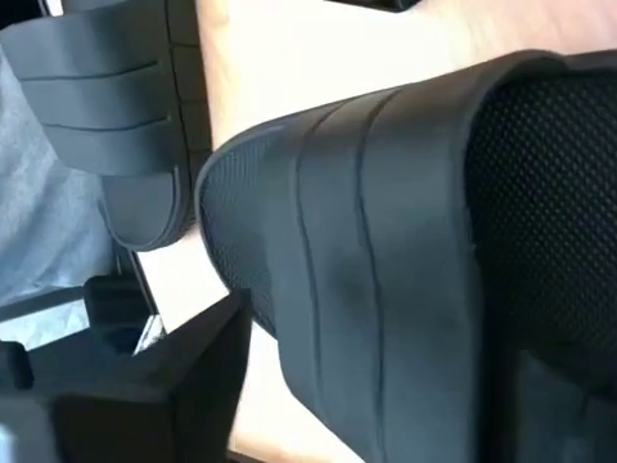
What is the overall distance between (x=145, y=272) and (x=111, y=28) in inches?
7.94

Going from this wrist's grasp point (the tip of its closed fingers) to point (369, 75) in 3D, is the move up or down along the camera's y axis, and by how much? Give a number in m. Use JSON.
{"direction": "up", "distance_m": 0.074}

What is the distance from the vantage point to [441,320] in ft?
0.27

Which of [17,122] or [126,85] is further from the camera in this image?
[17,122]

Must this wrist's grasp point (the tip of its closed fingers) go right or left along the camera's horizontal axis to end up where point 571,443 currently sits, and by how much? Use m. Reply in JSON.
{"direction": "right", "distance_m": 0.029}

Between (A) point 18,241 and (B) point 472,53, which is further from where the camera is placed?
(A) point 18,241

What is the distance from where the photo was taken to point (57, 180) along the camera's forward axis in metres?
0.64

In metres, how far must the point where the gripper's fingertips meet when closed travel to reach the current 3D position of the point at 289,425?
0.17

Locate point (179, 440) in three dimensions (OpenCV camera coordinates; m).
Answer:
(-0.019, 0.030, 0.060)

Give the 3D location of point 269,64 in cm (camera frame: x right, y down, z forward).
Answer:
(-1.7, -7.1, 17.9)

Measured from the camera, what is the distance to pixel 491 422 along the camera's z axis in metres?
0.08

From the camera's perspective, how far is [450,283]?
0.08 metres

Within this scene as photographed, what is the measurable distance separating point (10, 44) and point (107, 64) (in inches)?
2.77

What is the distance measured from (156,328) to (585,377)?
1.085 ft

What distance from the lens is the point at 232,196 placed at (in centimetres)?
15.6

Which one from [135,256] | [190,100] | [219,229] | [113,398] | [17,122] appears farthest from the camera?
[17,122]

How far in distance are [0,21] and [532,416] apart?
3.224ft

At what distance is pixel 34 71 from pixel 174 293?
6.60 inches

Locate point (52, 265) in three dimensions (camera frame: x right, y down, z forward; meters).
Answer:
(-0.438, 0.058, 0.702)

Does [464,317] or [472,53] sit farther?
[472,53]

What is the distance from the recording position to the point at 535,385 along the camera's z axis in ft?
0.22

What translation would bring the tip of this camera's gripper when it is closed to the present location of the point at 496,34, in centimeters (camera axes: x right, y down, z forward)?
(4.4, -7.5, 0.8)

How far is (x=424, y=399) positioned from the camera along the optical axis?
9.0 cm

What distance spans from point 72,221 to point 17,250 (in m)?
0.09

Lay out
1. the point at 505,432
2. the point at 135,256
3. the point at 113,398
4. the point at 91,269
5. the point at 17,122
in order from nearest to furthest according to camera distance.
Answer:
1. the point at 113,398
2. the point at 505,432
3. the point at 135,256
4. the point at 17,122
5. the point at 91,269

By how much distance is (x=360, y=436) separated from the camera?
108mm

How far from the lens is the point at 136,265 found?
1.138ft
